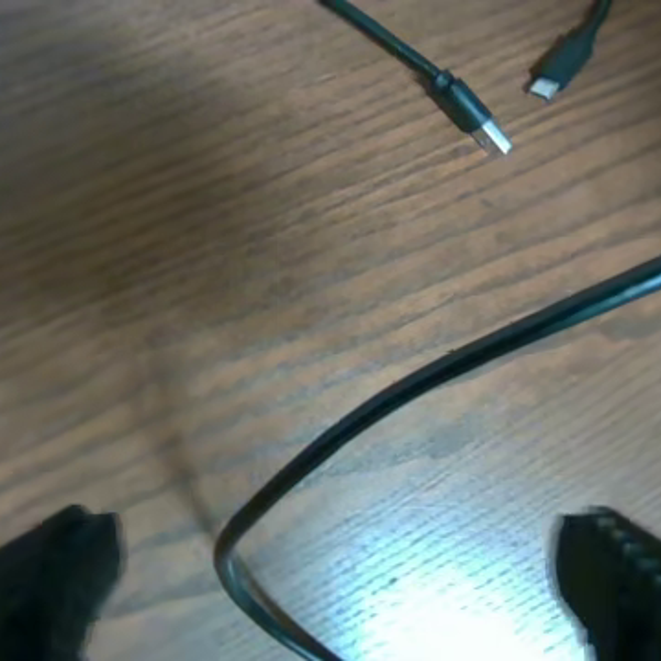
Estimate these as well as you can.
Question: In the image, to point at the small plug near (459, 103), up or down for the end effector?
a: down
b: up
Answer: b

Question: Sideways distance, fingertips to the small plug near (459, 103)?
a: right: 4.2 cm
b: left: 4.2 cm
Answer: a

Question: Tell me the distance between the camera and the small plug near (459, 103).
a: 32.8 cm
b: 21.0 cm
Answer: b

